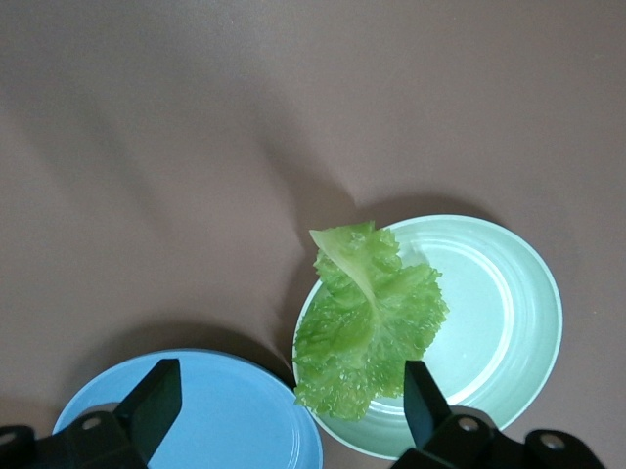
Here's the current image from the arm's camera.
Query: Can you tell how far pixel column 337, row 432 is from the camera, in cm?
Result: 26.9 centimetres
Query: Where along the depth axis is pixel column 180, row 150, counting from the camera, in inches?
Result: 9.6 inches
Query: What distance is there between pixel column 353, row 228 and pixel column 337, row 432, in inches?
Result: 6.0 inches
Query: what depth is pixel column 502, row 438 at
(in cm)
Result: 10.6 centimetres
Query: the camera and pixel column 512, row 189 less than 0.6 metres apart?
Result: yep
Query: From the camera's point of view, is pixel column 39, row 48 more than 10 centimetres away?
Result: yep
